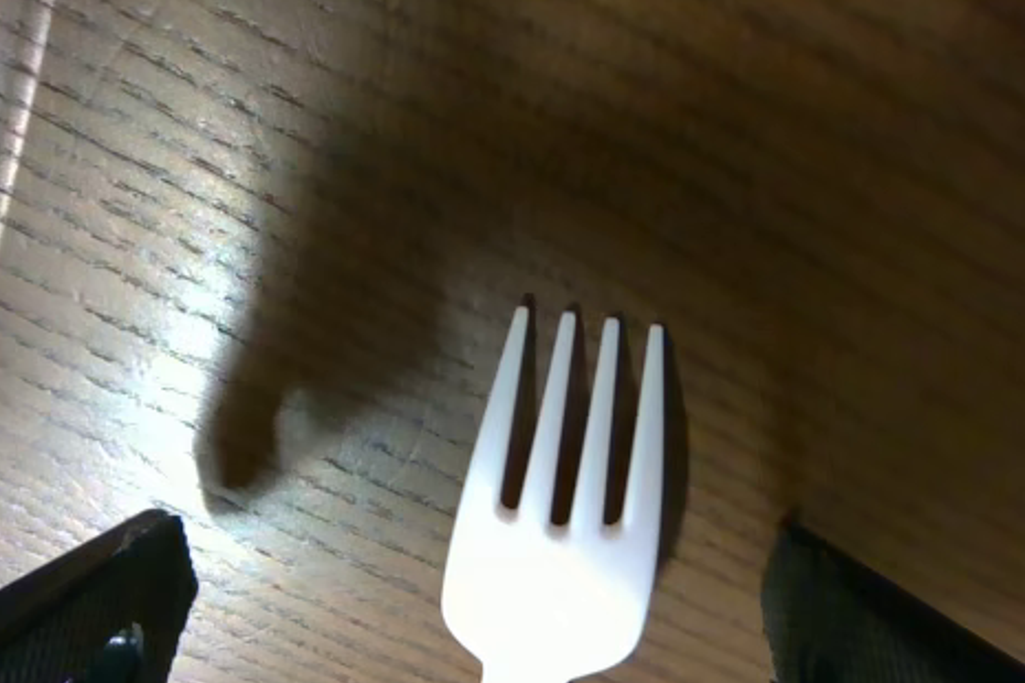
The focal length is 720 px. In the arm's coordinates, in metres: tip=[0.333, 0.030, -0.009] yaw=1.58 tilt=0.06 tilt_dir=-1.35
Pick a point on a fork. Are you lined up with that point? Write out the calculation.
Fork: pixel (545, 602)
Where the gripper would land: (466, 579)
Offset right in the picture ≈ 0.010 m
Offset up in the picture ≈ 0.003 m
Picture right, in the arm's axes = (cos(yaw), sin(yaw)) = (cos(1.58), sin(1.58)) = (-0.009, 1.000)
Picture up, in the arm's axes = (-sin(yaw), cos(yaw)) = (-1.000, -0.009)
Move = offset right * picture right + offset up * picture up = 0.010 * (-0.009, 1.000) + 0.003 * (-1.000, -0.009) = (-0.003, 0.010) m
Goal = tip + move = (0.333, 0.030) + (-0.003, 0.010) = (0.330, 0.040) m
Distance to move = sqrt((-0.003)^2 + 0.010^2) = 0.010 m
Lined up (within 0.02 m)? 0.010 < 0.02, so yes
